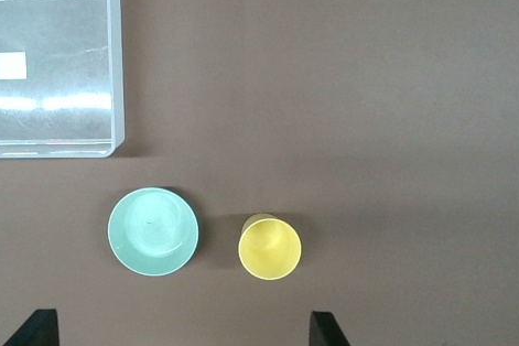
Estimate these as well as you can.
<question>Relative to the gripper, is the yellow cup on the left?</question>
<answer>No</answer>
<question>Quick check: fingertips to the yellow cup, along the approach axis, how far? I need it in cm.</question>
<answer>42.8cm</answer>
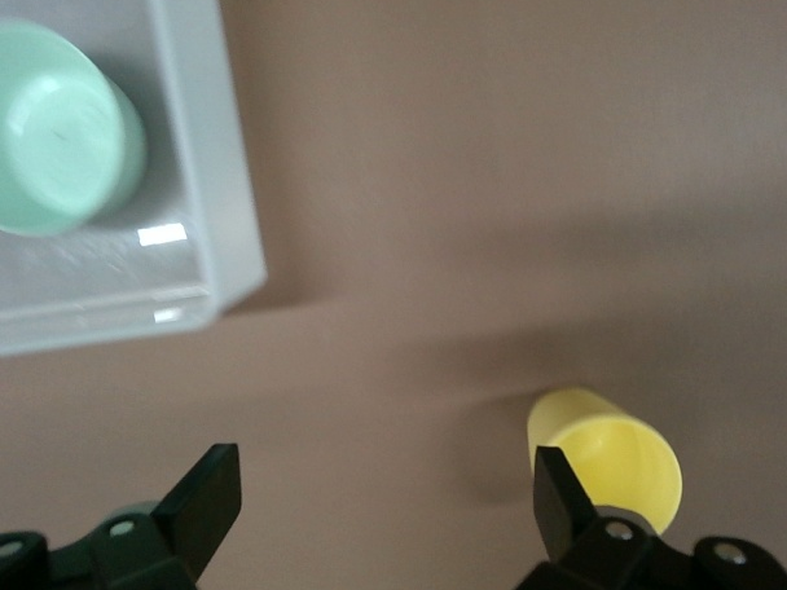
<question>Relative to the gripper, is the yellow cup on the left?</question>
<answer>No</answer>
<question>Quick check: fingertips to the yellow cup, along the approach axis, how far? I need it in cm.</question>
<answer>15.2cm</answer>
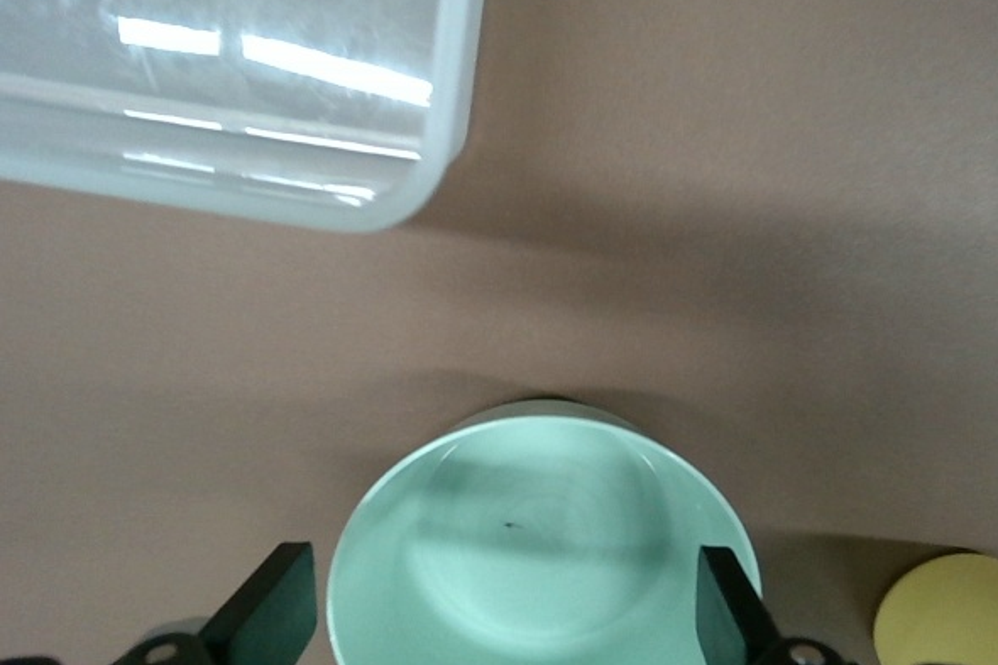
<question>Quick check: fingertips to the bowl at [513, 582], along the approach axis, how far? I need it in cm.</question>
<answer>5.8cm</answer>
